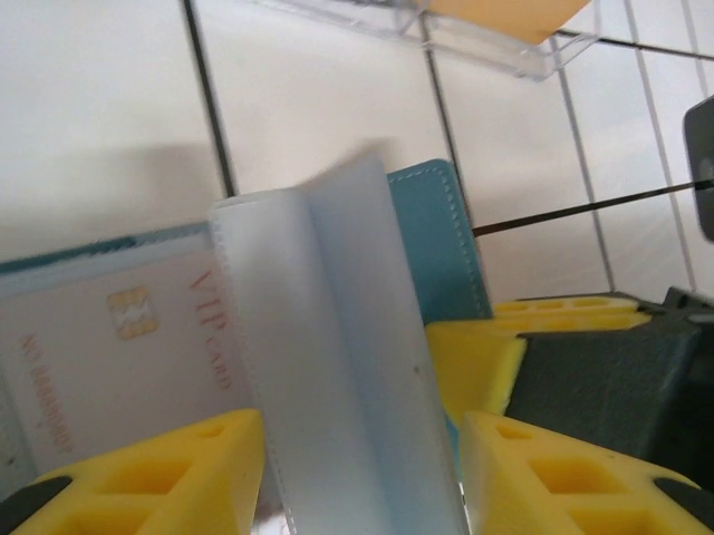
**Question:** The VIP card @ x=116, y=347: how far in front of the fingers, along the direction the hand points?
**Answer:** 0.7 inches

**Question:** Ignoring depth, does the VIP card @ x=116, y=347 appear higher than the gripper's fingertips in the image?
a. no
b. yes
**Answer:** b

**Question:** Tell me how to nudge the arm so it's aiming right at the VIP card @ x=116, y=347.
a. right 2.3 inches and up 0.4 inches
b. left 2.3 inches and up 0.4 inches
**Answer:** b

